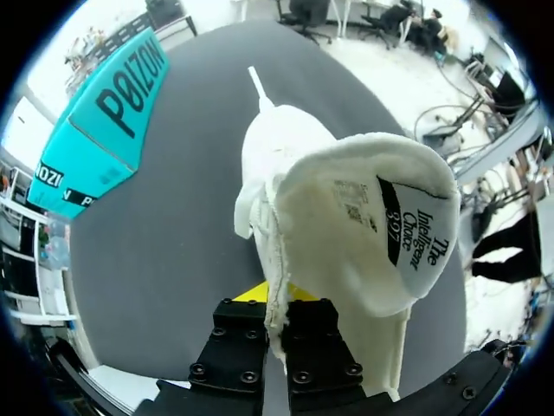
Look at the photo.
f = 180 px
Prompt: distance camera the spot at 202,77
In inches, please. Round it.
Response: 11

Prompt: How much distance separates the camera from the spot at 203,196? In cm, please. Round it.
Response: 20

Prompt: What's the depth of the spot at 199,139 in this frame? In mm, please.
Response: 222

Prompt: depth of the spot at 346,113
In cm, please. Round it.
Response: 22

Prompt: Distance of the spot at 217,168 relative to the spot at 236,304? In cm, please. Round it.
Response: 16

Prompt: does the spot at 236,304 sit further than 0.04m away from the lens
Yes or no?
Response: yes

